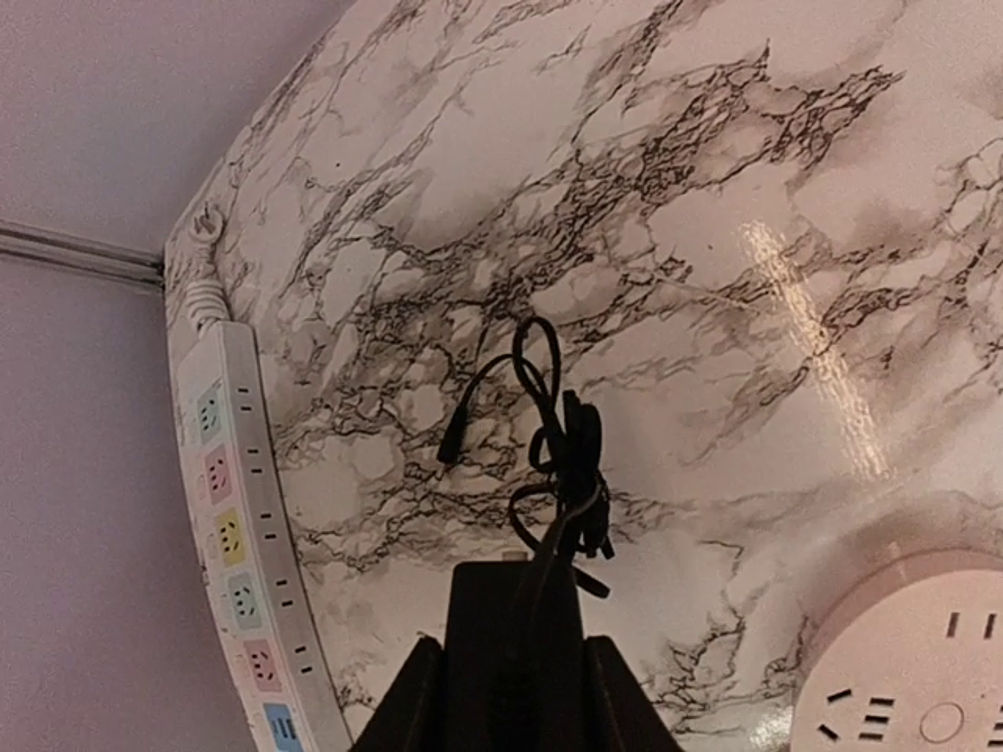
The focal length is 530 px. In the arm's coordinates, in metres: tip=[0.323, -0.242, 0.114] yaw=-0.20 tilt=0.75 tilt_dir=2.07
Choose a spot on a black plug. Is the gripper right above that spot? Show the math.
Black plug: pixel (510, 588)
Spot straight below the gripper: (667, 557)
Error right in the picture ≈ -0.002 m
Error up in the picture ≈ 0.015 m (measured parallel to the ground, though from here the point appears below the landing spot)
Picture right, in the arm's axes = (cos(yaw), sin(yaw)) = (cos(-0.20), sin(-0.20)) = (0.980, -0.199)
Picture up, in the arm's axes = (-sin(yaw), cos(yaw)) = (0.199, 0.980)
Move = error right × picture right + error up × picture up = -0.002 × (0.980, -0.199) + 0.015 × (0.199, 0.980) = (0.001, 0.015) m
Target = tip + move = (0.323, -0.242) + (0.001, 0.015) = (0.324, -0.227) m
Distance to move = √(0.001² + 0.015²) = 0.015 m
Lined up (within 0.02 m)? 0.015 < 0.02, so yes
